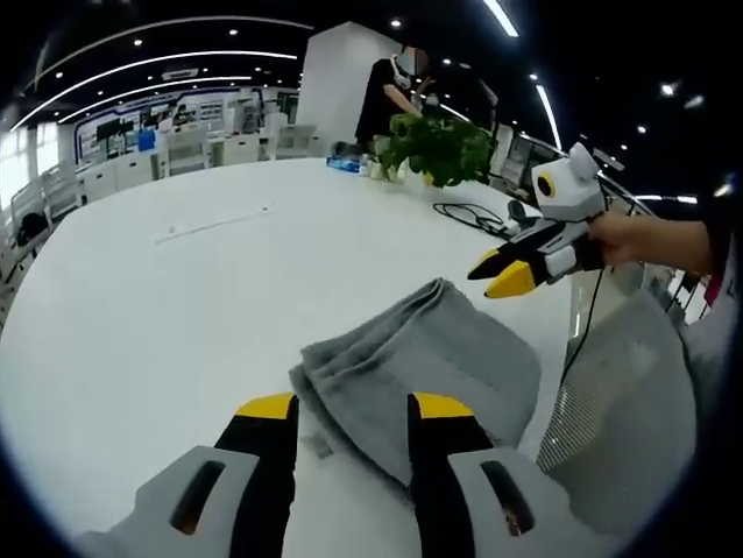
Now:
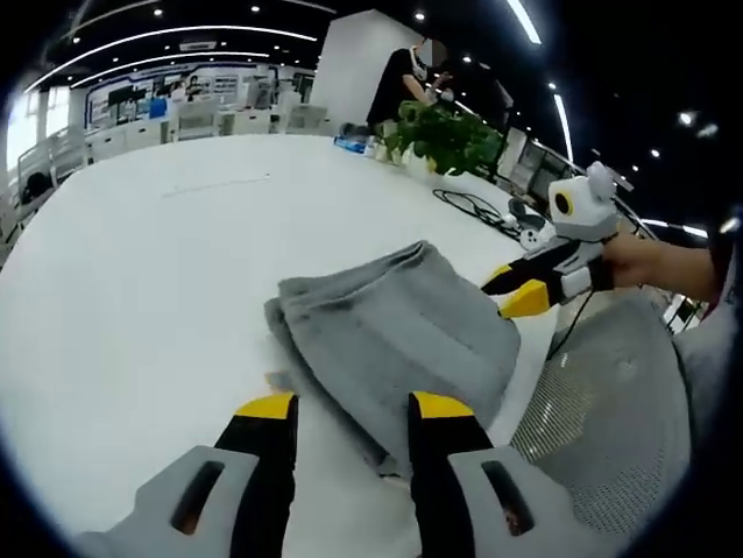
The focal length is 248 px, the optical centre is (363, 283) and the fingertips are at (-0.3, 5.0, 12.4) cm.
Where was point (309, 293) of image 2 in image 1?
[336, 359]
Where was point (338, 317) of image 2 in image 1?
[366, 379]
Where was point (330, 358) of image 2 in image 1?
[365, 424]
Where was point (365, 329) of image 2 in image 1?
[390, 384]
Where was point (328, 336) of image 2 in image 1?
[360, 400]
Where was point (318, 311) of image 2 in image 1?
[347, 378]
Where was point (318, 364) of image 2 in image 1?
[354, 433]
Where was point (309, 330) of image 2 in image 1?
[341, 399]
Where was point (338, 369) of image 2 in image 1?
[373, 433]
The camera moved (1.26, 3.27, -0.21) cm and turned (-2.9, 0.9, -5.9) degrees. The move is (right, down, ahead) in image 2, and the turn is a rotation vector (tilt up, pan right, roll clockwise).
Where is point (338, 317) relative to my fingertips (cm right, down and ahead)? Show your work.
In image 1: (366, 379)
Lens distortion: too large to triangulate
Depth ≈ 17.3 cm
Right of the camera = (x - centre x) × depth / focal length = (338 - 363) × 17.3 / 248 = -1.7 cm
Down from the camera = (y - centre y) × depth / focal length = (317 - 283) × 17.3 / 248 = 2.4 cm
From the fingertips = (right, down, depth) - fingertips = (-1.7, 2.4, 17.3) - (-0.3, 5.0, 12.4) = (-1.4, -2.6, 4.9) cm
Between the fingers? no
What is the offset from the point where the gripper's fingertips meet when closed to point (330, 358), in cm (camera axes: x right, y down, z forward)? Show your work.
In image 1: (365, 424)
Lens distortion: too large to triangulate
Depth ≈ 14.5 cm
Right of the camera = (x - centre x) × depth / focal length = (330 - 363) × 14.5 / 248 = -1.9 cm
Down from the camera = (y - centre y) × depth / focal length = (358 - 283) × 14.5 / 248 = 4.4 cm
From the fingertips = (right, down, depth) - fingertips = (-1.9, 4.4, 14.5) - (-0.3, 5.0, 12.4) = (-1.6, -0.6, 2.1) cm
Between the fingers? no
